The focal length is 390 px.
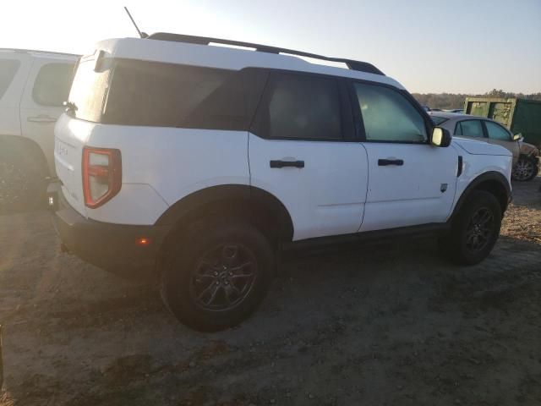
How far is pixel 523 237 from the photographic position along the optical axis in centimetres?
572

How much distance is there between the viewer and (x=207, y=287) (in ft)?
9.32

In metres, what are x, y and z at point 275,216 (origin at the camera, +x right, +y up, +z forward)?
(0.04, -0.11, 2.98)

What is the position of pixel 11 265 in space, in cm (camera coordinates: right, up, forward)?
(-247, -59, 376)

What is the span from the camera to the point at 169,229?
258cm

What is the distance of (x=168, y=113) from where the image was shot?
2527 millimetres

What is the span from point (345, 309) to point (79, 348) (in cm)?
207

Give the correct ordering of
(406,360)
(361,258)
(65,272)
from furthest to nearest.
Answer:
(361,258), (65,272), (406,360)

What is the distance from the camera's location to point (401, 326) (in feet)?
10.4

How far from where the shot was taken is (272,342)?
113 inches

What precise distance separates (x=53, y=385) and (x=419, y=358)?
236 cm

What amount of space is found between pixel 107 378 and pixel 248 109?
1.95 meters

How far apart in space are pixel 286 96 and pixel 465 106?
1558 cm

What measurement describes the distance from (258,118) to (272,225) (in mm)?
816

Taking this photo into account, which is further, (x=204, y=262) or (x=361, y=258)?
(x=361, y=258)

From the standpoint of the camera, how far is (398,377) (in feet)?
8.36

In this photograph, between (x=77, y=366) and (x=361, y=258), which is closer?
(x=77, y=366)

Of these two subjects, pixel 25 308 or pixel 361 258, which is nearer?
pixel 25 308

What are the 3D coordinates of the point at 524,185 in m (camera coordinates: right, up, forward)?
(6.83, 0.47, 10.61)

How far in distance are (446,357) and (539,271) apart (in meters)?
2.46

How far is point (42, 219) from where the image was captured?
510 cm

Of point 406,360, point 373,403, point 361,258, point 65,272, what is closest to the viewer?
point 373,403

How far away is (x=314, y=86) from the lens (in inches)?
124
